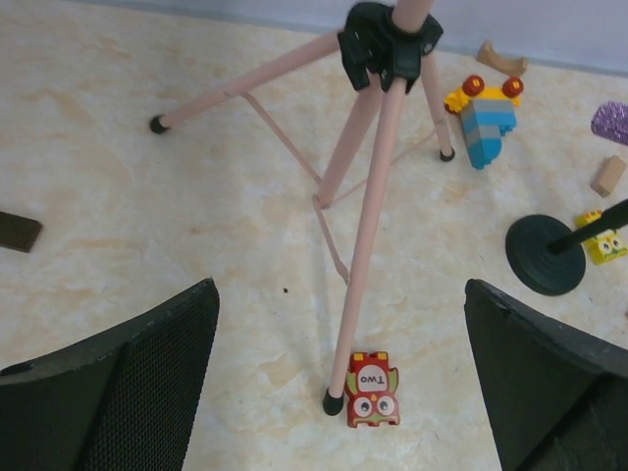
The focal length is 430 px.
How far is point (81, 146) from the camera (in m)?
0.455
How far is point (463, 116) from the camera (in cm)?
59.0
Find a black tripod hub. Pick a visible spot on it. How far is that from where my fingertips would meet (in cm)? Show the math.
Where the fingertips would meet: at (341, 290), depth ≈ 14.9 cm
Black tripod hub: at (382, 49), depth ≈ 24.9 cm
Forward = object depth − fingertip depth = 24.9 − 14.9 = 10.0 cm
Right of the fingertips ≈ 2.4 cm
Down from the fingertips ≈ -12.9 cm
Total distance = √(forward² + right² + down²) = √(10.0² + 2.4² + (-12.9)²) = 16.5 cm
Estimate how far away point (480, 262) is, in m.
0.523
